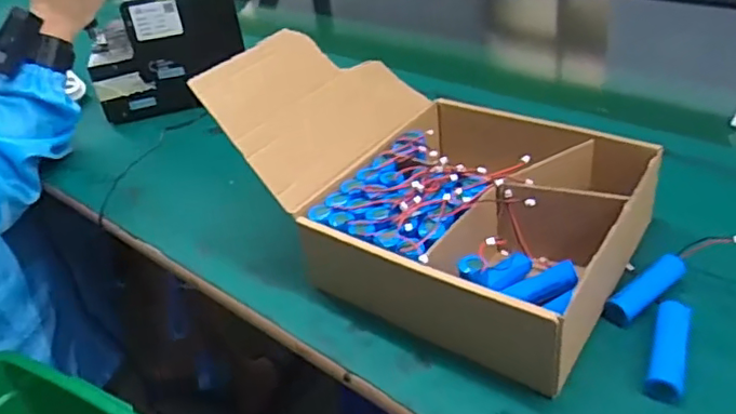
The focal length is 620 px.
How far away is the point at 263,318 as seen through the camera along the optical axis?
0.47m

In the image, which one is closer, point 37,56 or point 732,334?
point 732,334

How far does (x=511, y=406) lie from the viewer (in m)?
0.39

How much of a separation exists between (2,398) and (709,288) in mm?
716

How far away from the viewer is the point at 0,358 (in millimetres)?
674

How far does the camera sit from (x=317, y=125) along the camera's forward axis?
493 millimetres

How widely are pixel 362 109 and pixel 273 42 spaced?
0.09m

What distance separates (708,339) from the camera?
0.41 meters

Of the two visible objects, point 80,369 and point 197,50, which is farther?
point 80,369

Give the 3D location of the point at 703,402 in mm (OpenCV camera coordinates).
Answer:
(197, 114, 379)

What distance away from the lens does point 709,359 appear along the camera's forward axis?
1.302ft

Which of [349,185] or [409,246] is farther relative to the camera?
[349,185]

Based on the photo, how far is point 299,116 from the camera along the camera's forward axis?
485mm

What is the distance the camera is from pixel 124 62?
2.339 feet

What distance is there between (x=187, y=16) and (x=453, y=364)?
0.50 m

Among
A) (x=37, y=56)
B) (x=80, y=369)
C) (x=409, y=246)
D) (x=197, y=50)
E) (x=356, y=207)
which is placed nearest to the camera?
(x=409, y=246)

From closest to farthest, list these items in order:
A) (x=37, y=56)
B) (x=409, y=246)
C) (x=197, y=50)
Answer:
1. (x=409, y=246)
2. (x=37, y=56)
3. (x=197, y=50)

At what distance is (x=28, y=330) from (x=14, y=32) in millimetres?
440

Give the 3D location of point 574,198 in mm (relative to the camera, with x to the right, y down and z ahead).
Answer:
(145, -7, 442)

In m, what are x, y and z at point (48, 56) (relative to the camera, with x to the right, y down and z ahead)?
(-0.349, -0.164, 0.660)

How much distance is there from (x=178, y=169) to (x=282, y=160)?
0.713ft

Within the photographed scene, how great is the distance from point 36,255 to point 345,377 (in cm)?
63.6

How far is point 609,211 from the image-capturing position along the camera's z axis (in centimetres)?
43.1
